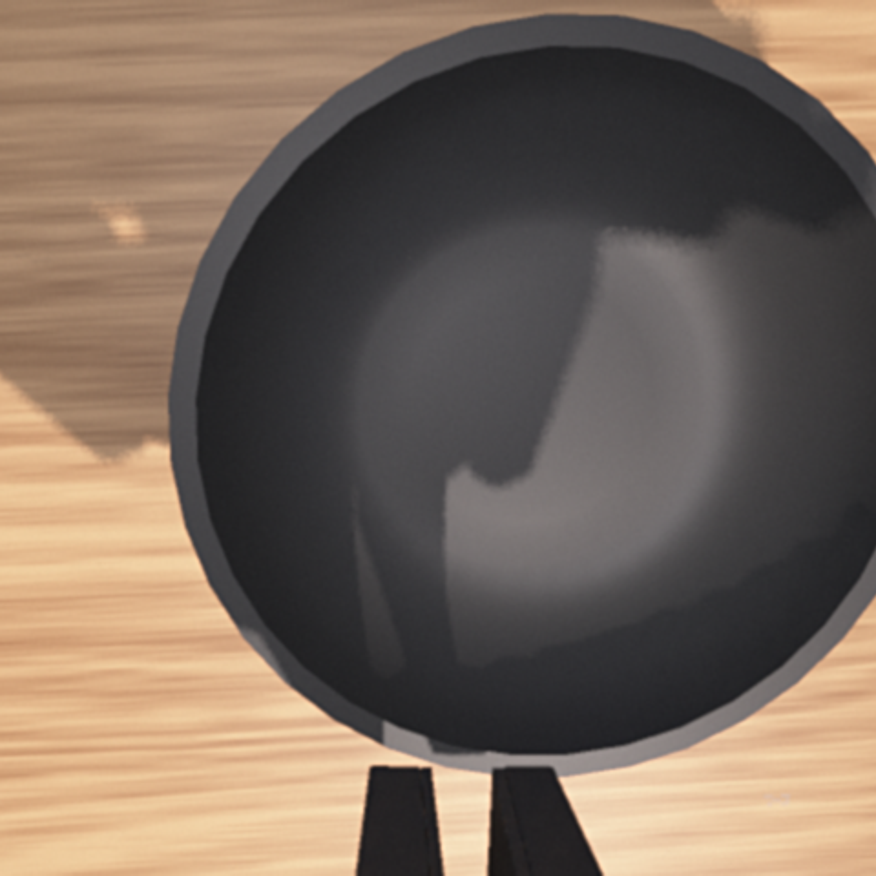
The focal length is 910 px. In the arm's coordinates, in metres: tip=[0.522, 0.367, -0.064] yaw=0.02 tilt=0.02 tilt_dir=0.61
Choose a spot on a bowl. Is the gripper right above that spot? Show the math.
Bowl: pixel (555, 395)
Where the gripper would land: (441, 758)
Offset right in the image ≈ 0.015 m
Offset up in the image ≈ 0.042 m
Image right, in the arm's axes = (cos(yaw), sin(yaw)) = (cos(0.02), sin(0.02)) = (1.000, 0.020)
Image up, in the arm's axes = (-sin(yaw), cos(yaw)) = (-0.020, 1.000)
Move = offset right · image right + offset up · image up = 0.015 · (1.000, 0.020) + 0.042 · (-0.020, 1.000) = (0.014, 0.042) m
Target = tip + move = (0.522, 0.367) + (0.014, 0.042) = (0.536, 0.409) m
Distance to move = √(0.014² + 0.042²) = 0.044 m
Lined up (within 0.02 m)? 0.044 ≥ 0.02, so no
